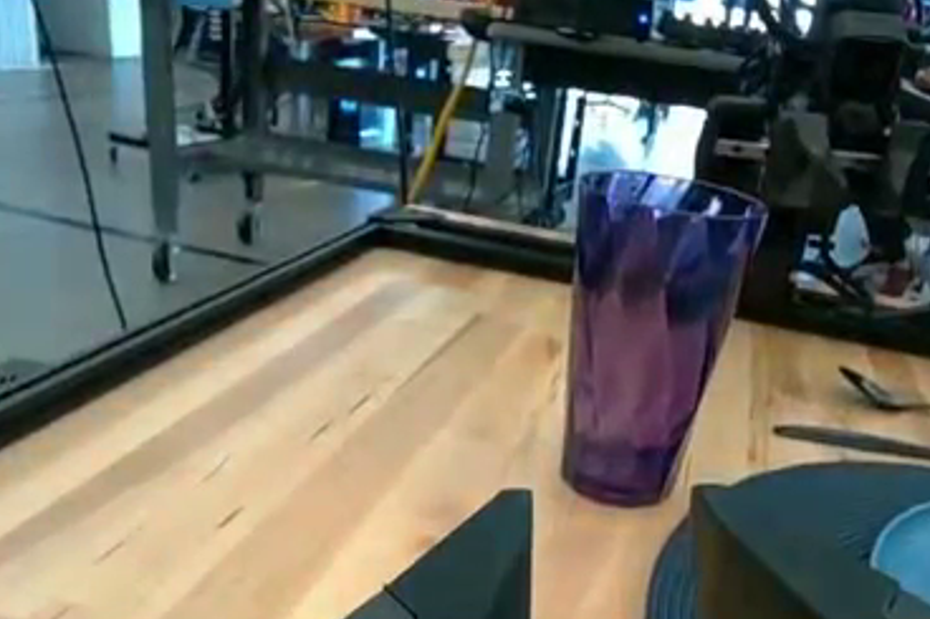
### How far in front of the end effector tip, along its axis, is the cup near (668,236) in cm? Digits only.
26.7

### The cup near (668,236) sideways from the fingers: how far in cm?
4.4 to the right

